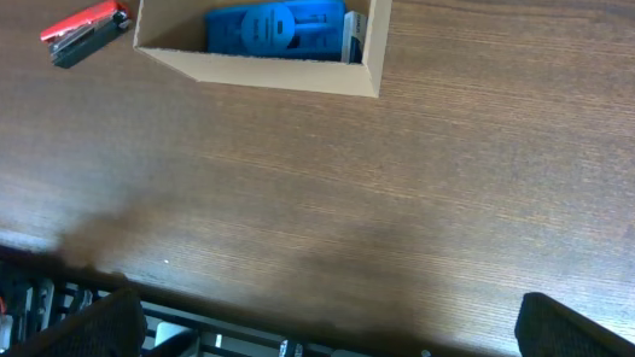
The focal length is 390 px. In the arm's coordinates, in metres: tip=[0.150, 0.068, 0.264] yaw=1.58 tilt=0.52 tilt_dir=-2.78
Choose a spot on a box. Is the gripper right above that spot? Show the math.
Box: pixel (251, 70)
Where the gripper would land: (390, 218)
Gap right in the picture ≈ -0.116 m
Gap up in the picture ≈ 0.130 m
Picture right, in the arm's axes = (cos(yaw), sin(yaw)) = (cos(1.58), sin(1.58)) = (-0.009, 1.000)
Picture up, in the arm's axes = (-sin(yaw), cos(yaw)) = (-1.000, -0.009)
Move = gap right × picture right + gap up × picture up = -0.116 × (-0.009, 1.000) + 0.130 × (-1.000, -0.009) = (-0.129, -0.117) m
Goal = tip + move = (0.150, 0.068) + (-0.129, -0.117) = (0.021, -0.049) m
Length of the move = √((-0.129)² + (-0.117)²) = 0.174 m
Lined up (within 0.02 m)? 0.174 ≥ 0.02, so no
